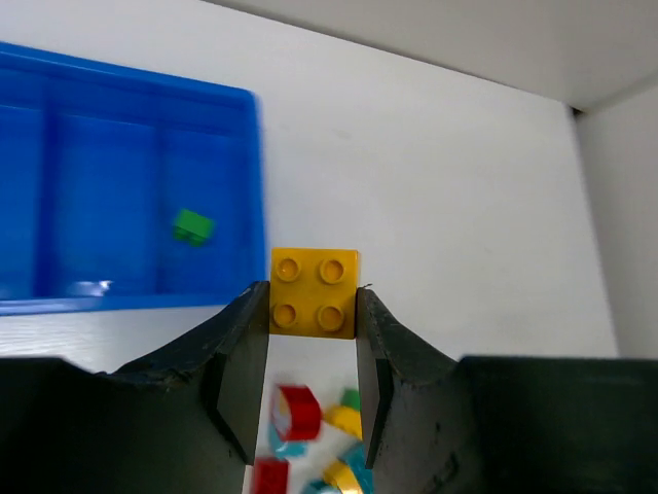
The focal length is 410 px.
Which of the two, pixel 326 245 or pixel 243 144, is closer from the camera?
pixel 243 144

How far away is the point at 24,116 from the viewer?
0.36 m

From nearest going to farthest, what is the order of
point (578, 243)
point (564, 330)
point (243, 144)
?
point (243, 144) → point (564, 330) → point (578, 243)

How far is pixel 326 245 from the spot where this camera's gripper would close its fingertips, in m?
0.33

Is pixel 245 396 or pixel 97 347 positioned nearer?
pixel 245 396

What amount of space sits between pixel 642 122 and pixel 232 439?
0.89m

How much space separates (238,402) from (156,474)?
0.120 feet

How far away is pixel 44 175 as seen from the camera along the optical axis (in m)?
0.35

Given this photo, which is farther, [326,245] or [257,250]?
[326,245]

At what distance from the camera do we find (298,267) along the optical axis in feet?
0.46

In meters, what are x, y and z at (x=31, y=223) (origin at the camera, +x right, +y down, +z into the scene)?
(-0.256, -0.023, 0.344)

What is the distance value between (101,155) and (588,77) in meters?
0.79

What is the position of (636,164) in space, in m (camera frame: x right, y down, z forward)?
(0.555, -0.156, 0.719)

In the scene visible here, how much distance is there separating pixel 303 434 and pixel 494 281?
37.5 cm

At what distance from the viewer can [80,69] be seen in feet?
1.02

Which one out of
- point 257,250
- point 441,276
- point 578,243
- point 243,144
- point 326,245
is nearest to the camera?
point 257,250

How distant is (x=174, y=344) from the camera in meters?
0.09

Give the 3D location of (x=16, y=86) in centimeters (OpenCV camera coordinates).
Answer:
(-25.5, -13.4, 32.6)

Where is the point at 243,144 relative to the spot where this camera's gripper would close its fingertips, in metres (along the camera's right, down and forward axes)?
(-0.075, -0.117, 0.232)

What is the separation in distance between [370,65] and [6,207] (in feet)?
1.52

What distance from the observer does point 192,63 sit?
44.6 centimetres

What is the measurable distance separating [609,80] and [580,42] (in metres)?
0.17

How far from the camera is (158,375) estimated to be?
0.216 feet

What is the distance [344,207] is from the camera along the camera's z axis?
0.50m

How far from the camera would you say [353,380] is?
1.511ft

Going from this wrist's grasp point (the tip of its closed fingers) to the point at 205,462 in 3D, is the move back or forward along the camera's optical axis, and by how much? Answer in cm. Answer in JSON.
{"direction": "back", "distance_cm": 7.8}

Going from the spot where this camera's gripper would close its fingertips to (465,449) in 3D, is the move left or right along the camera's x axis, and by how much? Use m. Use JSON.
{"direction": "right", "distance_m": 0.019}
